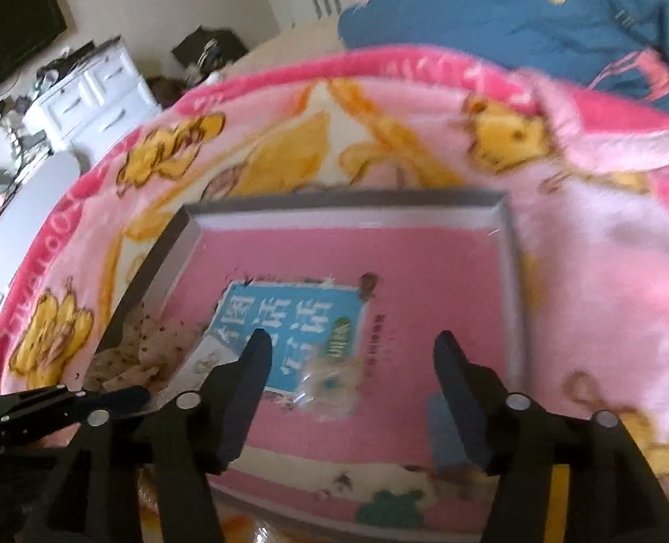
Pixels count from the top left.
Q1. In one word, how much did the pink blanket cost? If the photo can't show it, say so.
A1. Unknown

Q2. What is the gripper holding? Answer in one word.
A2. Nothing

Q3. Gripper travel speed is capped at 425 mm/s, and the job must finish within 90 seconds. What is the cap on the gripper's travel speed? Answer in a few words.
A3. 425 mm/s

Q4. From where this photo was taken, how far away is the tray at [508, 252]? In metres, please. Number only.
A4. 0.197

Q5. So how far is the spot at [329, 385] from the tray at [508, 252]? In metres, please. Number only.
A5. 0.145

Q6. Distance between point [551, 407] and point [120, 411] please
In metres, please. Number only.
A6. 0.256

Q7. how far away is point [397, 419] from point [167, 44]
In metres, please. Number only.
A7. 2.408

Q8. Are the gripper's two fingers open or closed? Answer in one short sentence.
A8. The gripper's fingers are open.

